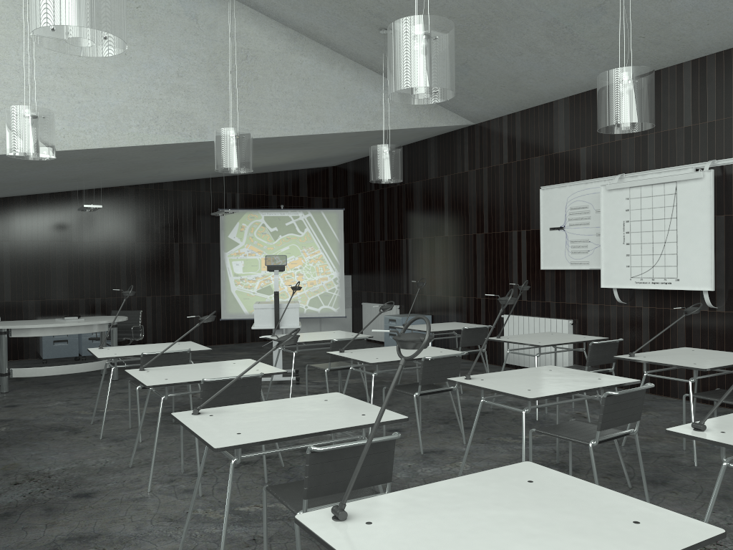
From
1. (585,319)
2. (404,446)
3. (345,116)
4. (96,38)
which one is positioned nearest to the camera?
(96,38)

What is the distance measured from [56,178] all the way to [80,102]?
2.28 m

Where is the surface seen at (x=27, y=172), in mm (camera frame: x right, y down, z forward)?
(-3788, -1148, 7095)

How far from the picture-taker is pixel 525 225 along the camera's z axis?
25.8 ft

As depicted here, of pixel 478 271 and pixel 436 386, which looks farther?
pixel 478 271

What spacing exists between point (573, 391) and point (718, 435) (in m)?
0.94

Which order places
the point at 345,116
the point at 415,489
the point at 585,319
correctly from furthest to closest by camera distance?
the point at 345,116 > the point at 585,319 > the point at 415,489

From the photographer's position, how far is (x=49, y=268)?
9.56 m

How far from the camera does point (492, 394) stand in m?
6.55

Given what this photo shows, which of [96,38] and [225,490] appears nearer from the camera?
[96,38]

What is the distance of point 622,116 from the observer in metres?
4.13

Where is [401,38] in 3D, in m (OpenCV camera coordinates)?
(0.18, -1.23, 3.29)

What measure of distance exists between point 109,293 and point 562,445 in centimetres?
771

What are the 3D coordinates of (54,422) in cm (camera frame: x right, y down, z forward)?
(-274, 129, 558)

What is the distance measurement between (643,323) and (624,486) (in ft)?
10.0

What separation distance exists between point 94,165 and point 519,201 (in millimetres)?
5093

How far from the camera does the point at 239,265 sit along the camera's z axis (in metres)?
10.3

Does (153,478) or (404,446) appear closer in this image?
(153,478)

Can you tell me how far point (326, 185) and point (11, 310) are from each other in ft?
18.5

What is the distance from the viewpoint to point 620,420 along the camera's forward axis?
3340mm

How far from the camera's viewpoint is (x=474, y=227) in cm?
868

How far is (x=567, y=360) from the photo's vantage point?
7255mm

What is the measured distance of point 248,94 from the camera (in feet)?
23.0
